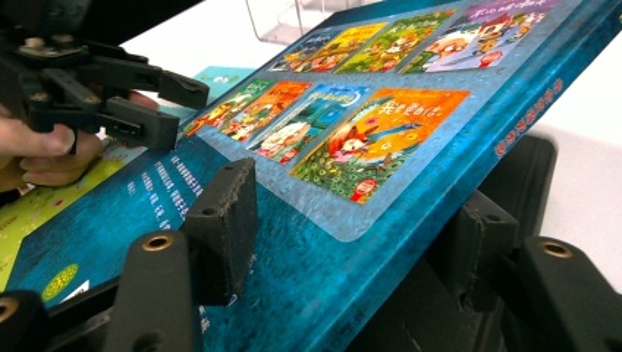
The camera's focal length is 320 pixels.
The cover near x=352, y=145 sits 4.4 inches from the camera.
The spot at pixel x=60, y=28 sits 8.5 inches from the camera.
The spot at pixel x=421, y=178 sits 3.2 inches from the camera.
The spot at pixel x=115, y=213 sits 7.4 inches from the camera.
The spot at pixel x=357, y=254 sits 2.9 inches from the camera.
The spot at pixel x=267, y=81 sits 9.3 inches from the camera.
